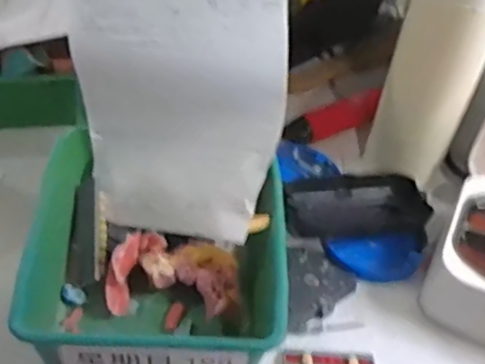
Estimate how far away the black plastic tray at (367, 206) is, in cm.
50.2
